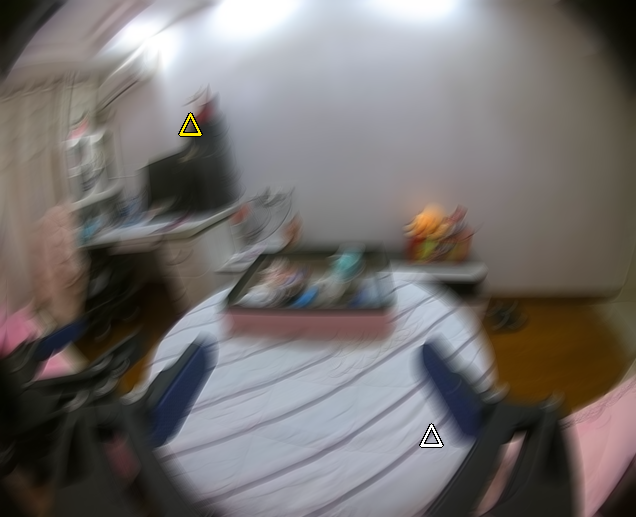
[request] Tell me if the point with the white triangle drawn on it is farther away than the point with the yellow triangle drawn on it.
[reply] no
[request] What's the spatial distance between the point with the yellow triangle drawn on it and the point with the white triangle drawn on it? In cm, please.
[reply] 162.5
